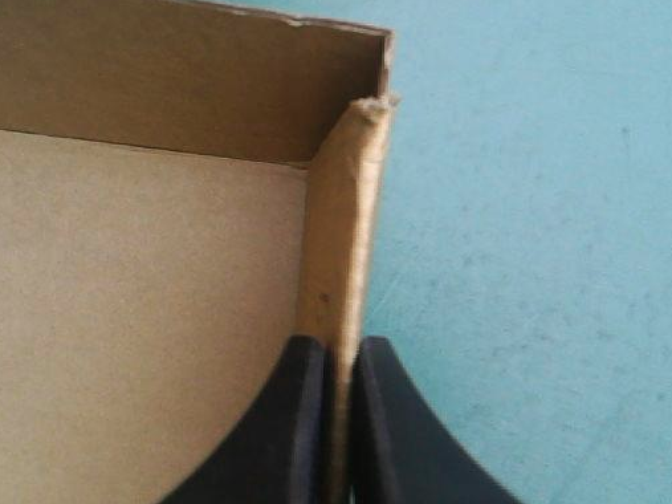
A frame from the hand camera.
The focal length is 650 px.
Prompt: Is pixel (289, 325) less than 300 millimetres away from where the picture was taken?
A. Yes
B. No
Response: A. Yes

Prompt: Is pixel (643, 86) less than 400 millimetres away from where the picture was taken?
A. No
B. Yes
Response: B. Yes

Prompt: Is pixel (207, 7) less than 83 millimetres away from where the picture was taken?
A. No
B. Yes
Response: A. No

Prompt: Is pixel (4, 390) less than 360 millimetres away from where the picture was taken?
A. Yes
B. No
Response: A. Yes

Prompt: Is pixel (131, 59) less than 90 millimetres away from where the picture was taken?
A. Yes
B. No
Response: B. No

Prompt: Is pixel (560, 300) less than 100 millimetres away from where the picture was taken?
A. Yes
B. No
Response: B. No

